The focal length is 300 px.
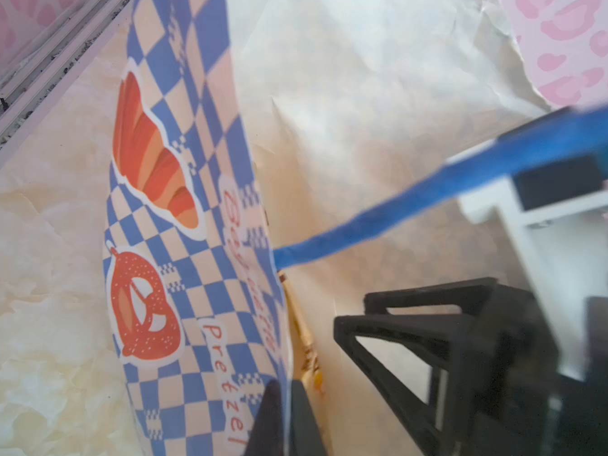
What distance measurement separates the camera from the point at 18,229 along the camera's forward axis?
0.906ft

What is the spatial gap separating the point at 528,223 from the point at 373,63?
0.117 m

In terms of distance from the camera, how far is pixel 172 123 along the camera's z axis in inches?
4.08

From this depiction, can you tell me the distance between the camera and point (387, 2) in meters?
0.163

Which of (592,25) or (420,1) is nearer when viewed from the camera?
(420,1)

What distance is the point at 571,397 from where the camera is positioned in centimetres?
12.2

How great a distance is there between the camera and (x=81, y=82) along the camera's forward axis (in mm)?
345

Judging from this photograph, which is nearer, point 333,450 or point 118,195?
point 118,195

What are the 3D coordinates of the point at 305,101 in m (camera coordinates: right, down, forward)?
(0.000, -0.079, 0.202)

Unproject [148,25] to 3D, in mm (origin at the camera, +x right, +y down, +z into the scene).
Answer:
(-49, -59, 91)

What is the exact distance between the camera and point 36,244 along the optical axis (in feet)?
0.916

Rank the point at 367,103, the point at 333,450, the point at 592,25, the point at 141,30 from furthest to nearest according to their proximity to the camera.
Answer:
the point at 592,25
the point at 333,450
the point at 367,103
the point at 141,30

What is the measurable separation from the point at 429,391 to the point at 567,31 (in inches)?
23.87

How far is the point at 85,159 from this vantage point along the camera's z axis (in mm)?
321

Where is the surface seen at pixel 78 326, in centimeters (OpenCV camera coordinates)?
(-21.4, 8.7, 27.6)

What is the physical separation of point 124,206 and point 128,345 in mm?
78

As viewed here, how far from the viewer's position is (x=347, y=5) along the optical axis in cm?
16.2

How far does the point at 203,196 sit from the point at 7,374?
0.944 ft

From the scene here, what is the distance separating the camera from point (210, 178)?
9.2cm

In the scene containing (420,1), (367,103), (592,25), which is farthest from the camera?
(592,25)

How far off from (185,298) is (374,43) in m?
0.162

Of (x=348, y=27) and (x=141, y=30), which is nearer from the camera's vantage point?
(x=141, y=30)

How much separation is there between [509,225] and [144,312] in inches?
6.74
